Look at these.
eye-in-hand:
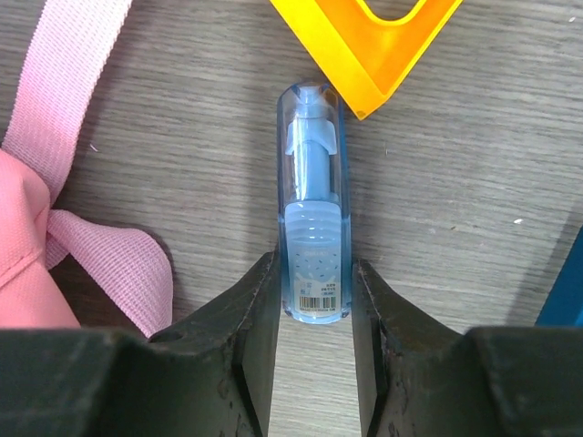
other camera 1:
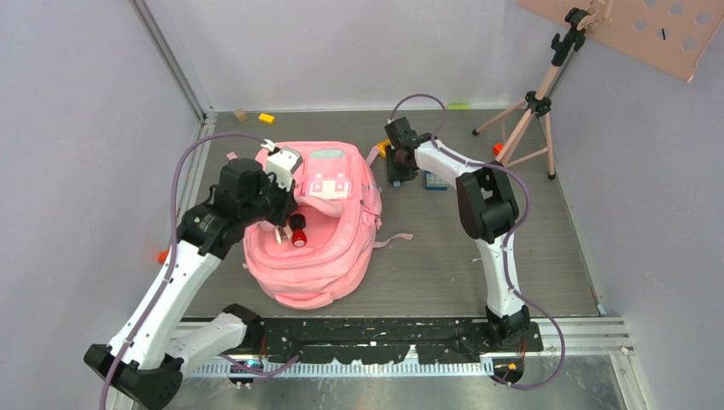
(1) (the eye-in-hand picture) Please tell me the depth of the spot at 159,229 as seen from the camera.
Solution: Maybe 156 mm.
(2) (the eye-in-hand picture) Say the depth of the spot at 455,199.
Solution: Roughly 133 mm from the viewpoint.
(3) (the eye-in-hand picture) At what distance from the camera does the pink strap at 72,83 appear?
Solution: Roughly 134 mm.
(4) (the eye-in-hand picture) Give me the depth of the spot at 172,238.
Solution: 157 mm or so.
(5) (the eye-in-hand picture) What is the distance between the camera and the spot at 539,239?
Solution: Roughly 134 mm from the viewpoint.
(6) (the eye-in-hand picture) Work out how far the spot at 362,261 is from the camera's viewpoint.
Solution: Roughly 131 mm from the viewpoint.
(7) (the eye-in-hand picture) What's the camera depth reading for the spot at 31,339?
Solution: Somewhere near 36 mm.
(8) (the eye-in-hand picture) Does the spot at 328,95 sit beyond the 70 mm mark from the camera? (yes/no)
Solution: yes
